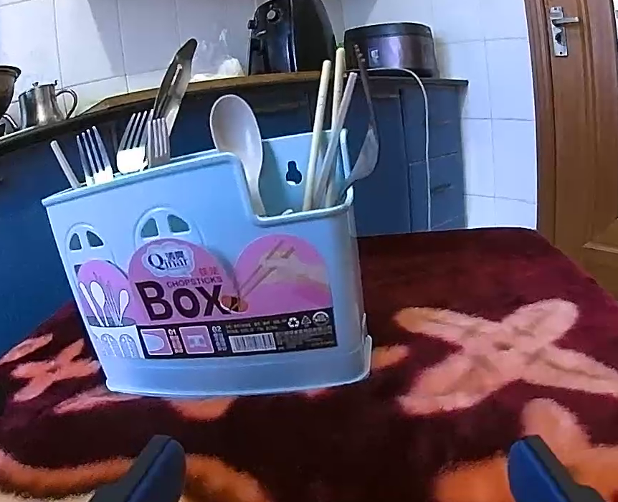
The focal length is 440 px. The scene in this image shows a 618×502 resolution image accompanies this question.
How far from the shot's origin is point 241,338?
0.791 feet

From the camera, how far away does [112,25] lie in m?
1.081

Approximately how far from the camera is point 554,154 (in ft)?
4.292

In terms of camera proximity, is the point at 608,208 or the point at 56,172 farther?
the point at 608,208

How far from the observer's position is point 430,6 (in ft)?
4.724

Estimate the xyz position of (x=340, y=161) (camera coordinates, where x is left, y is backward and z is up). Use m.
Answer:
(-0.017, -0.245, 0.051)

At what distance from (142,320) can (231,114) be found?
0.134 meters

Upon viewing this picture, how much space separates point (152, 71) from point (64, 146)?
690 millimetres

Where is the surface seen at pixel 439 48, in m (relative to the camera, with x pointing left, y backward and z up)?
(-0.467, -1.482, 0.778)

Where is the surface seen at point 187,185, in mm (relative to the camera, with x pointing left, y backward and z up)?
(61, -215, 34)

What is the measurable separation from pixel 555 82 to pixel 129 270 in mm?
1463

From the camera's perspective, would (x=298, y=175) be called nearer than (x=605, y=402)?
No

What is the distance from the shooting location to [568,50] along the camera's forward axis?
1152mm

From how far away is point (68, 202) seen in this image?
234mm

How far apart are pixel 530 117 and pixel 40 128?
141.5cm

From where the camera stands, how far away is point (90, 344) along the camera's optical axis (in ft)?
1.167

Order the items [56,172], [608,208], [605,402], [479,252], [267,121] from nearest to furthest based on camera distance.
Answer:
[605,402] → [479,252] → [56,172] → [267,121] → [608,208]

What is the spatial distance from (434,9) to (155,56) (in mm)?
997

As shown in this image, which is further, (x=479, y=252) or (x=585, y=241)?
(x=585, y=241)

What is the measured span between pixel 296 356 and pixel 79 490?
141 mm

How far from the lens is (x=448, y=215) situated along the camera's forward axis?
4.968 feet

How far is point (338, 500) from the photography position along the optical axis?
0.153 m

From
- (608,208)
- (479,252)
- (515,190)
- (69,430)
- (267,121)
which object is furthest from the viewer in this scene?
(515,190)
